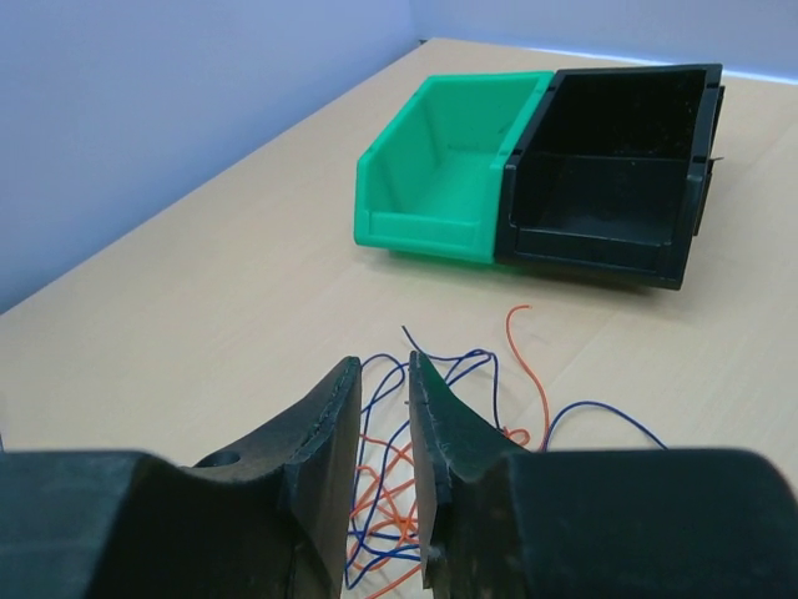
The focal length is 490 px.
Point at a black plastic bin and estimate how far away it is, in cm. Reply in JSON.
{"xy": [607, 169], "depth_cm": 42.4}
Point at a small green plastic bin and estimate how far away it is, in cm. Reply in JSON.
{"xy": [428, 190], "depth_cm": 47.0}
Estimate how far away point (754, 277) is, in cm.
31.6
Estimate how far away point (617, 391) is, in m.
0.289
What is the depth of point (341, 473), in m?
0.089
